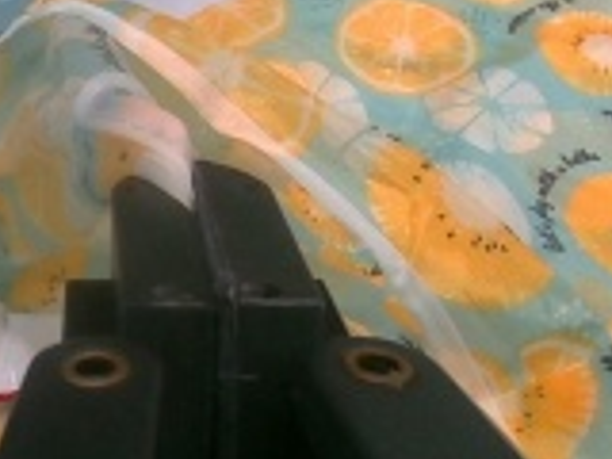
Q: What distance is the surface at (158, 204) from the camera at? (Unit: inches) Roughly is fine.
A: 4 in.
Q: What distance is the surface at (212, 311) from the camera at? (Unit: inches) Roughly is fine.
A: 3 in.
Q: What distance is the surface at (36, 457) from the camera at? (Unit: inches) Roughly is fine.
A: 2 in.
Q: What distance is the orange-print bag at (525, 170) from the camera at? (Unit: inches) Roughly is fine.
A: 12 in.
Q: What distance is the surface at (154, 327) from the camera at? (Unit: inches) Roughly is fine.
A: 3 in.
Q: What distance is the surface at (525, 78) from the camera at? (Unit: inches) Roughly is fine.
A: 13 in.
